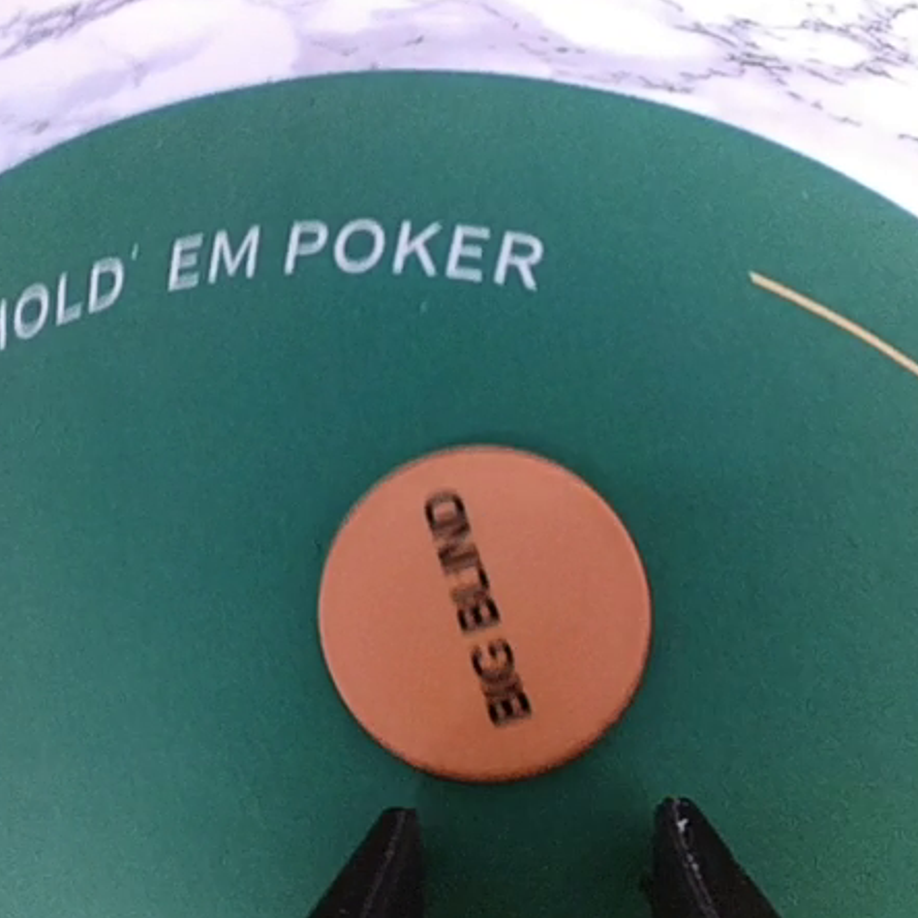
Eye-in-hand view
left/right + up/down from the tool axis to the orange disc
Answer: To center the orange disc on the tool axis, the gripper moves 7mm left and 28mm up.
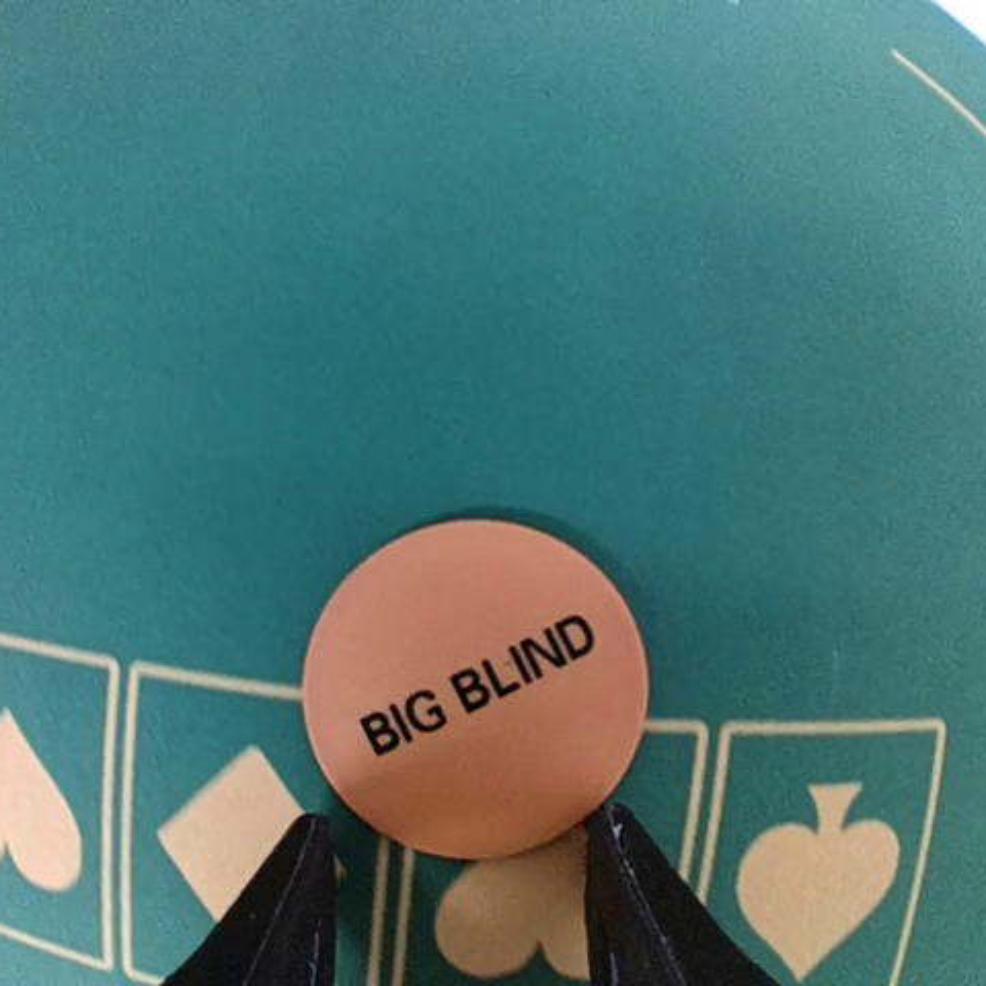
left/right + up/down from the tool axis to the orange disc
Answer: To center the orange disc on the tool axis, the gripper moves 2mm right and 24mm up.
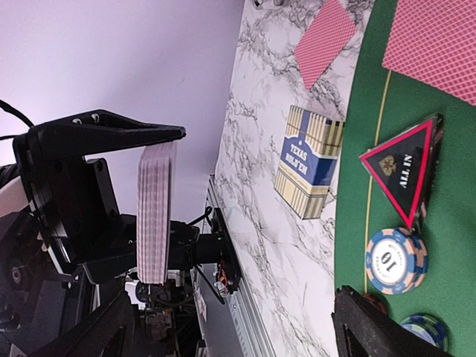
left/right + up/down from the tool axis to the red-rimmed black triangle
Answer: To center the red-rimmed black triangle on the tool axis, the gripper moves 96mm right and 39mm up.
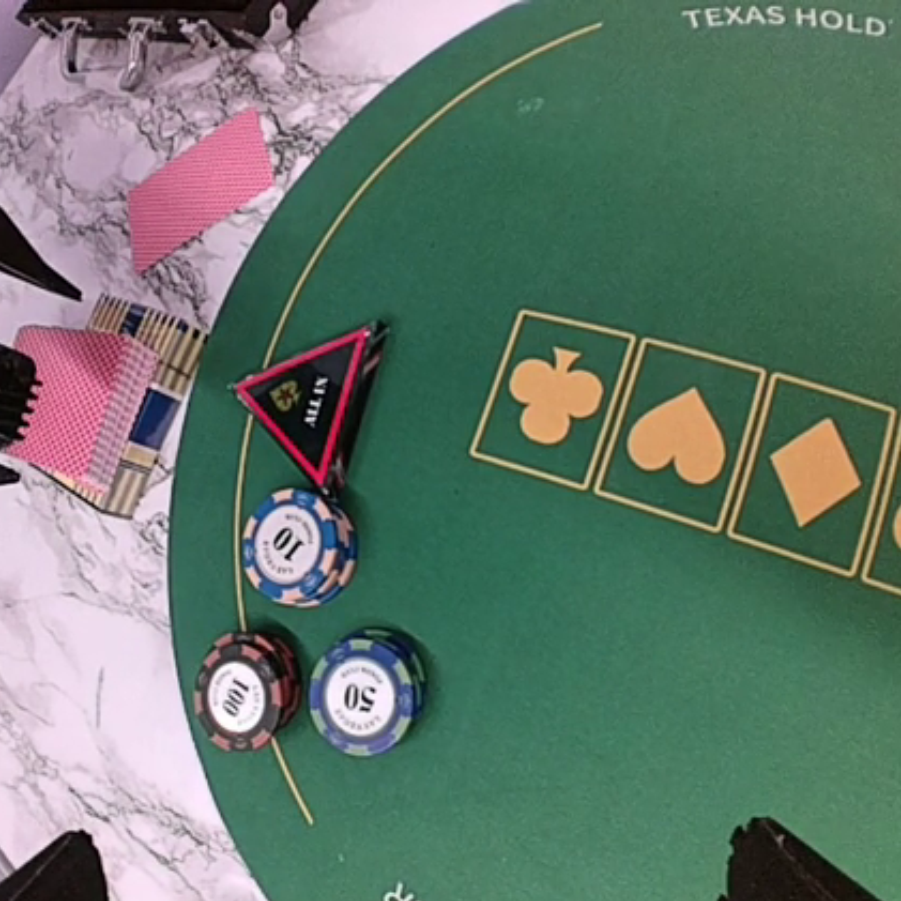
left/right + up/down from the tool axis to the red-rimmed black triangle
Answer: To center the red-rimmed black triangle on the tool axis, the gripper moves 39mm left and 5mm up.
